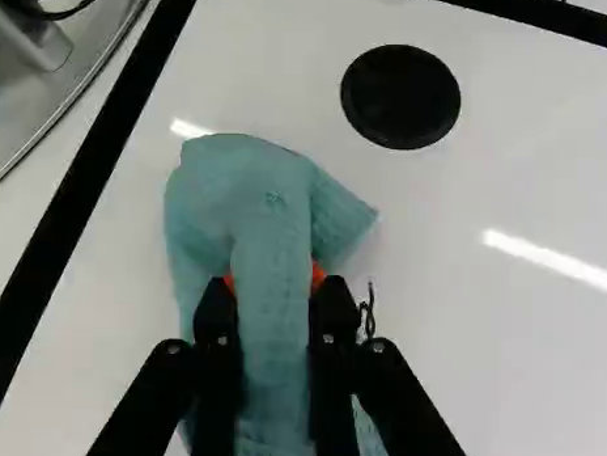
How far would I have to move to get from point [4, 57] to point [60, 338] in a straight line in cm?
about 29.6 cm

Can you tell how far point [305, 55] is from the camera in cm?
about 24.6 cm

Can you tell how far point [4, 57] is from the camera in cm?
about 27.5 cm

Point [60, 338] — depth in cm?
about 19.5 cm

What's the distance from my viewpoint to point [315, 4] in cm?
about 25.5 cm

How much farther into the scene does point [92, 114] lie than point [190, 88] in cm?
about 4.4 cm

